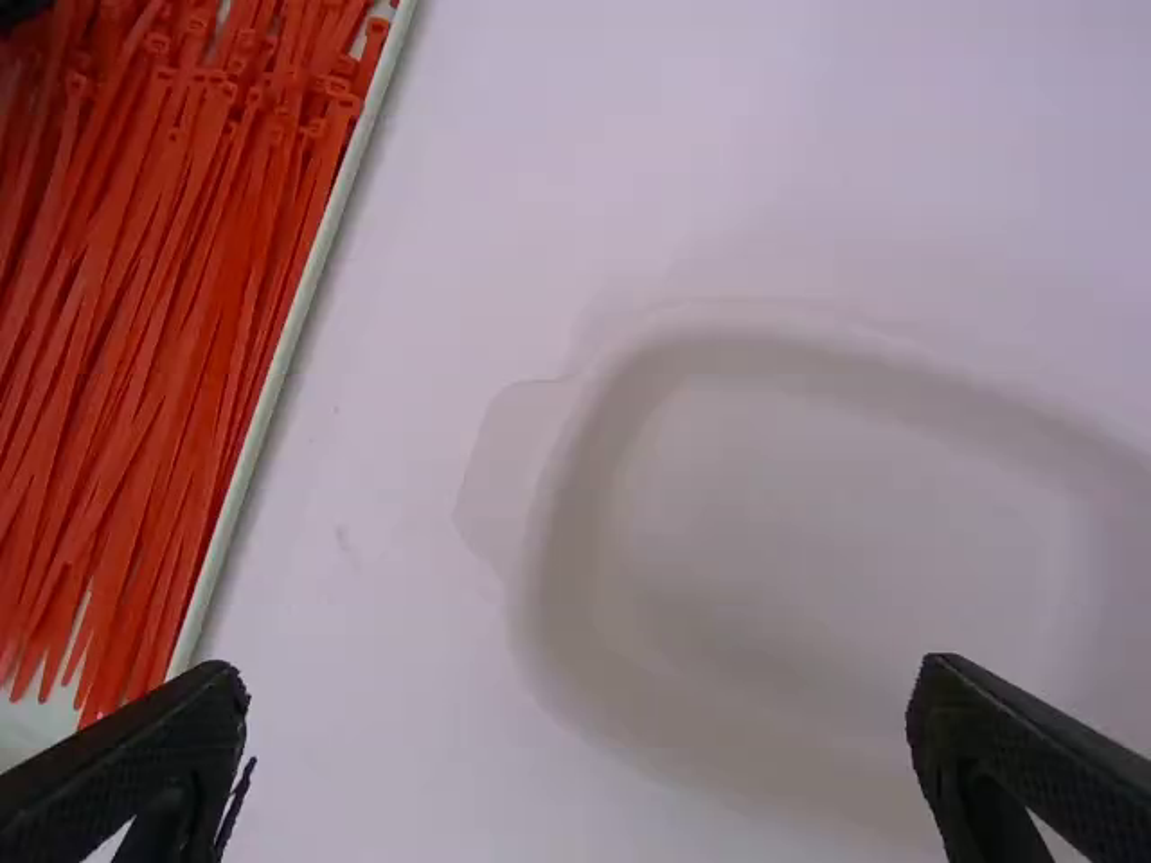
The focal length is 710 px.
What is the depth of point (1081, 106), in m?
0.243
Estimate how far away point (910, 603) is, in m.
0.231
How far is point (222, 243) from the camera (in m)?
0.282
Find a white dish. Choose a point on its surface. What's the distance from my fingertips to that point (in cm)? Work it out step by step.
Where the fingertips would meet: pixel (582, 698), depth ≈ 9.5 cm
White dish: pixel (768, 504), depth ≈ 24.3 cm
Ahead = object depth − fingertip depth = 24.3 − 9.5 = 14.8 cm
Right of the fingertips ≈ 6.5 cm
Down from the fingertips ≈ -1.3 cm
Straight-line distance = √(ahead² + right² + down²) = √(14.8² + 6.5² + (-1.3)²) = 16.2 cm
